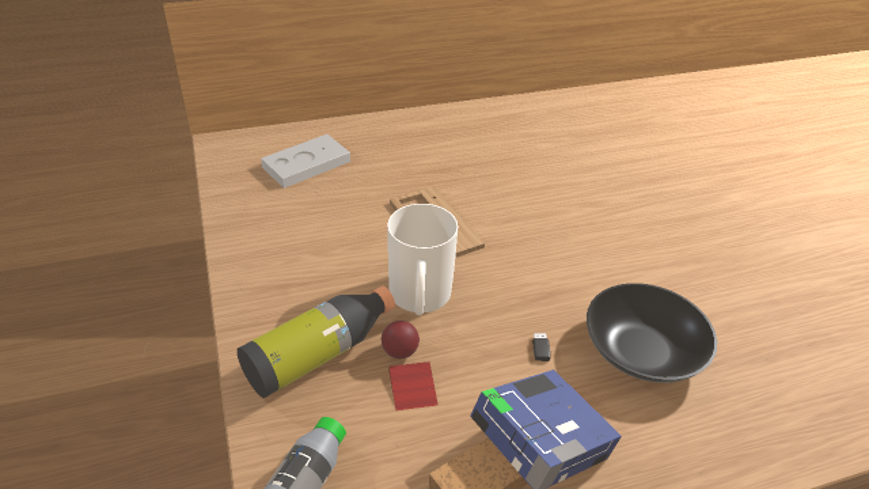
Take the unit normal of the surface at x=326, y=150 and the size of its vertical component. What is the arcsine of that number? 90°
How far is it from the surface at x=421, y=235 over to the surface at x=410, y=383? 19.4 centimetres
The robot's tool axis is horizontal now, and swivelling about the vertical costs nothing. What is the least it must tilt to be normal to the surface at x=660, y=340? 89°
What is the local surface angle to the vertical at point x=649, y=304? 43°
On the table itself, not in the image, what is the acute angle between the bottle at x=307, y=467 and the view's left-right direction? 66°
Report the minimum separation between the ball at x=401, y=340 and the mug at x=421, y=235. 1.4 centimetres
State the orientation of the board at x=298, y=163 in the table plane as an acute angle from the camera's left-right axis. 39°
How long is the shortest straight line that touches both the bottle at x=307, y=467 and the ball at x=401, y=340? 11.1 centimetres
